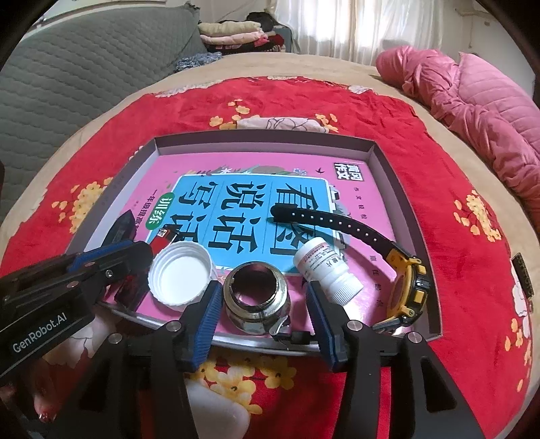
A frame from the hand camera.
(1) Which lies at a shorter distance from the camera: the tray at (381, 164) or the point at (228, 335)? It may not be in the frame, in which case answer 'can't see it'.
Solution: The point at (228, 335)
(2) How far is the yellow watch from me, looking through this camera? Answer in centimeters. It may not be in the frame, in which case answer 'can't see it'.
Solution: 9.7 centimeters
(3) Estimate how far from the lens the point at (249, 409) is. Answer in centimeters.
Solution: 9.8 centimeters
